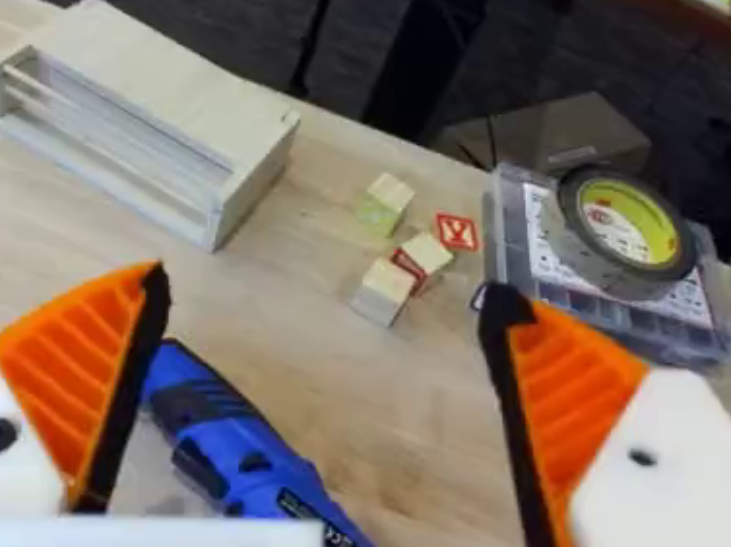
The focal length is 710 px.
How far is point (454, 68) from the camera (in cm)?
155.9
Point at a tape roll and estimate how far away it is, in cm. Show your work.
Location: (617, 231)
Edge pixels: (562, 178), (670, 286)
Apparent size = √((670 − 562)² + (286 − 178)²) = 153 px
Physical size ≈ 10.8 cm
Distance from the camera = focal length × physical size ÷ apparent size = 710 × 10.8 ÷ 153 = 50.1 cm
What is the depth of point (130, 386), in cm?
15.9
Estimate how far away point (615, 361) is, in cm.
15.3
